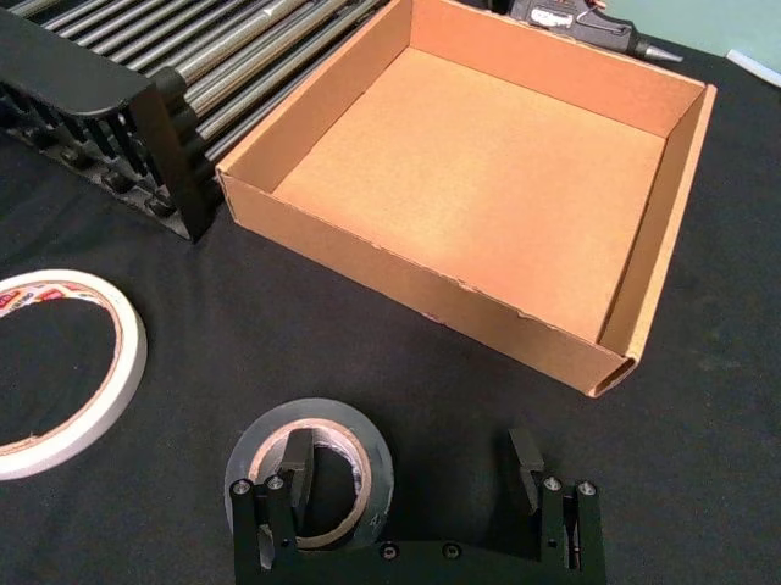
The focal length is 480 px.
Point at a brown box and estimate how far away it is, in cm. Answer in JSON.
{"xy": [464, 196], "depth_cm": 27.0}
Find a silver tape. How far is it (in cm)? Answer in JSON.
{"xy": [374, 453], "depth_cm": 17.6}
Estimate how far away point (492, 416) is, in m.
0.206
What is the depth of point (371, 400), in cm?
20.8
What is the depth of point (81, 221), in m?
0.254
